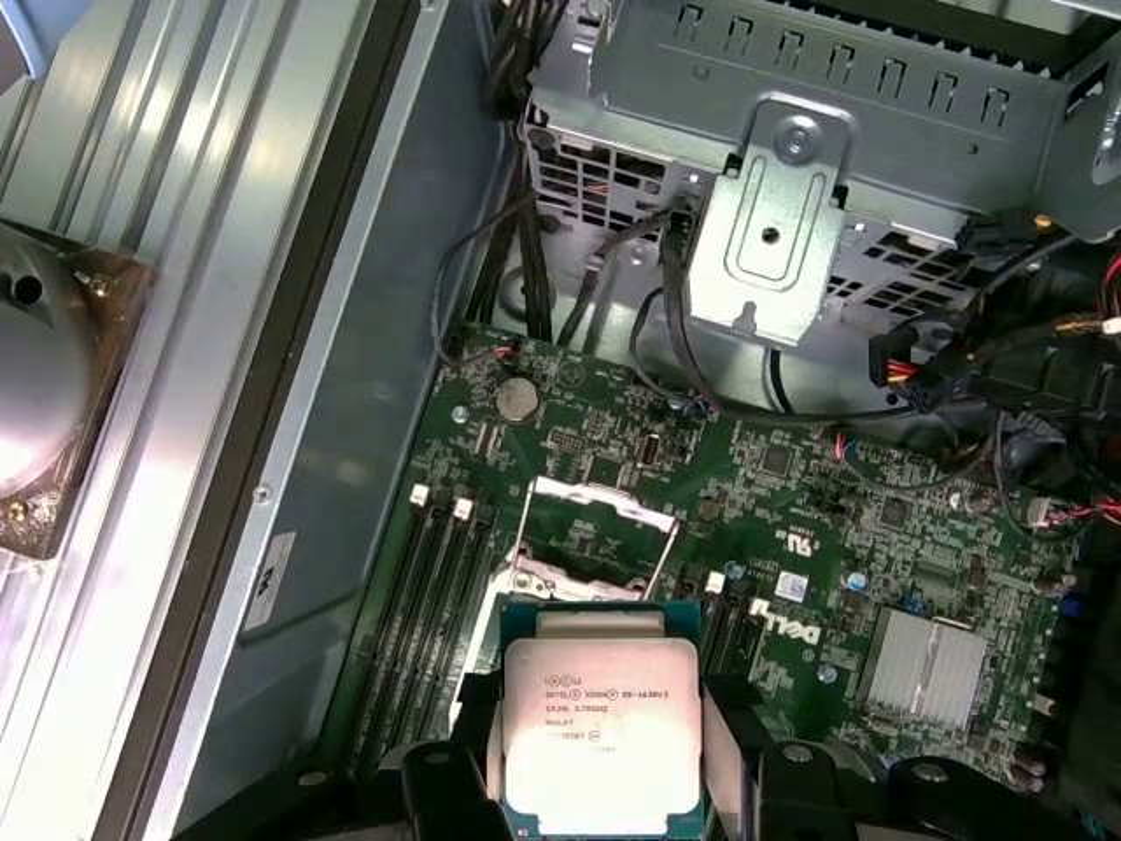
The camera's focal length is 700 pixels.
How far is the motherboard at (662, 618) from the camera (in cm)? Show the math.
Physical span ≈ 30.4 cm
Edges: (382, 539), (1031, 722)
Span in the image = sqrt((1031 - 382)^2 + (722 - 539)^2) = 674 px
Depth = focal length * physical span / span in the image = 700 * 30.4 / 674 = 31.6 cm
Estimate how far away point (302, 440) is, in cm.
17.9
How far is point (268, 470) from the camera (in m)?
0.176
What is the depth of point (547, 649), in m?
0.148
